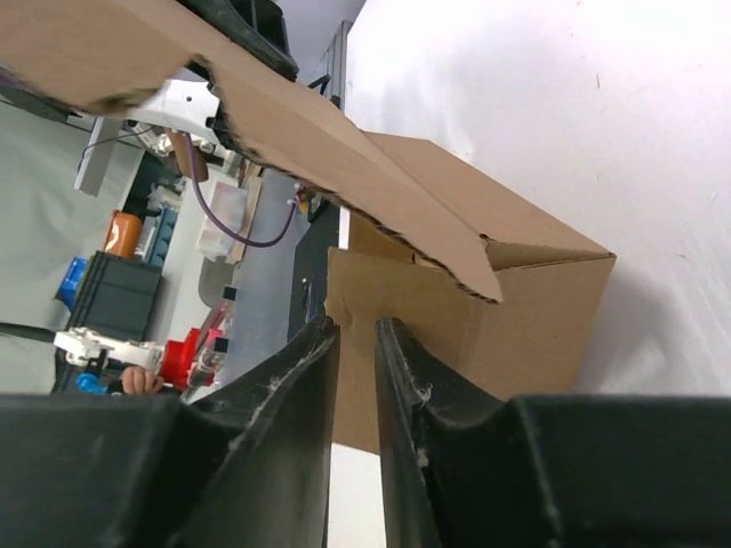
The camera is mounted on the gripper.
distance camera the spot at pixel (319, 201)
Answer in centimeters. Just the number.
56.6
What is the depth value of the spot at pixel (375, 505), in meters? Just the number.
0.302
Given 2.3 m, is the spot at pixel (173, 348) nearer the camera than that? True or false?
true
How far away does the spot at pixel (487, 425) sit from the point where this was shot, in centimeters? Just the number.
3.2
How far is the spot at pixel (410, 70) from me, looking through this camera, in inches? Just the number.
17.6
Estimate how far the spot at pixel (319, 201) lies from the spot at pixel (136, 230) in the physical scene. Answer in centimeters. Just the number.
222.2
